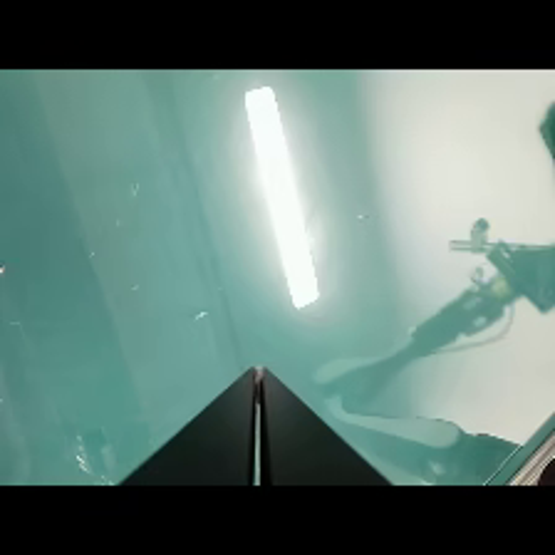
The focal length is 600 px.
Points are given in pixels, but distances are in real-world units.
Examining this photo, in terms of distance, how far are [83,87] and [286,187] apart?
16.4 centimetres

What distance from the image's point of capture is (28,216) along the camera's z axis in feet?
1.101

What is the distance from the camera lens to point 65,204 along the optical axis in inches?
13.69

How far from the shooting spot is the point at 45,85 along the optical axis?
33.3cm

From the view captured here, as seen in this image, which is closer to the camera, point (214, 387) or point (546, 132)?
point (214, 387)

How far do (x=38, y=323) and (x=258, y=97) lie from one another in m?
0.217

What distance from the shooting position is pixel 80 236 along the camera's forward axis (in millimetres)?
355

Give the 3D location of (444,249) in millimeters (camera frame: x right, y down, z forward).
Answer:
(180, -37, 575)

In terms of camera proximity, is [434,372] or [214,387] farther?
[434,372]

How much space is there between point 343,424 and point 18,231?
0.314m

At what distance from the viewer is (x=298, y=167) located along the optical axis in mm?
453

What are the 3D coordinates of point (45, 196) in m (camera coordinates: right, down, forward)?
(-0.122, -0.052, 0.340)

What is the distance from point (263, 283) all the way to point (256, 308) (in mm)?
19

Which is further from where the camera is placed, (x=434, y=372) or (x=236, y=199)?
(x=434, y=372)

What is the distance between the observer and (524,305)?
677 millimetres

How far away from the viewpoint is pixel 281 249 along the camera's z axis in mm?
451

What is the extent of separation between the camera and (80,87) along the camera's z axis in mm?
346

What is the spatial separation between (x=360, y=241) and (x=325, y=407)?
143 millimetres

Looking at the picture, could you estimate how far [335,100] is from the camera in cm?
46.8

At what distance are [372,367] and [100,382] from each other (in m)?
0.255

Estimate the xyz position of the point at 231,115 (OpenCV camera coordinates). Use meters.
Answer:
(-0.019, -0.119, 0.411)
